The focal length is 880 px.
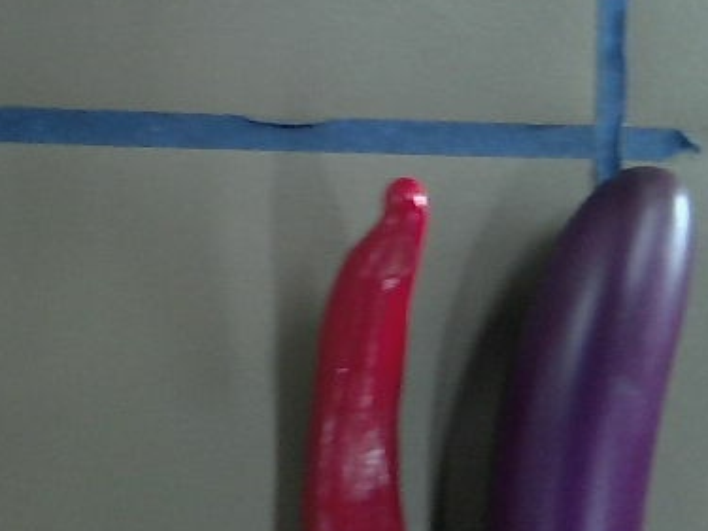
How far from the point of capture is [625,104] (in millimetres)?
275

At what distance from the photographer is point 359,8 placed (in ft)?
0.839

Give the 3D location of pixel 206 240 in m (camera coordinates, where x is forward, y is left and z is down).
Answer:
(0.246, 0.042, -0.007)

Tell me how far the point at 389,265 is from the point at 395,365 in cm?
2.7

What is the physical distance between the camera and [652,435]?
23.9cm

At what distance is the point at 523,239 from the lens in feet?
0.878

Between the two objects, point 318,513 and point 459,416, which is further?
point 459,416

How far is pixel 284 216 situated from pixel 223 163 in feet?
0.075

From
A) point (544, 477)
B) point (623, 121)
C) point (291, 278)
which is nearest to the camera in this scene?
point (544, 477)

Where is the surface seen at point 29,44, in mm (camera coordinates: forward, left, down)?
(234, 89, -61)

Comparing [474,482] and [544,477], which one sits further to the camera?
[474,482]

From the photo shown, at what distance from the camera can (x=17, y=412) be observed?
23.4 cm

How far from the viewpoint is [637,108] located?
27.6 centimetres

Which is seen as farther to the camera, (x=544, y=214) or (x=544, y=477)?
(x=544, y=214)

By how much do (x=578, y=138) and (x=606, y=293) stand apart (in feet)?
0.190

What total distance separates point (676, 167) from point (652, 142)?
1.1cm

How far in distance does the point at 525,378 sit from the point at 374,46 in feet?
0.338

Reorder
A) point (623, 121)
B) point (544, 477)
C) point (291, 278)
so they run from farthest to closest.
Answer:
point (623, 121) → point (291, 278) → point (544, 477)

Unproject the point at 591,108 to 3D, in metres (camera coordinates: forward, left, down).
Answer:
(0.272, -0.071, -0.047)

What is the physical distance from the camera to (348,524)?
0.769ft

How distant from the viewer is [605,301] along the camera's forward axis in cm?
23.5

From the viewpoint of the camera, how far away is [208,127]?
0.246 meters

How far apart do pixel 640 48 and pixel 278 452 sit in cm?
16.3
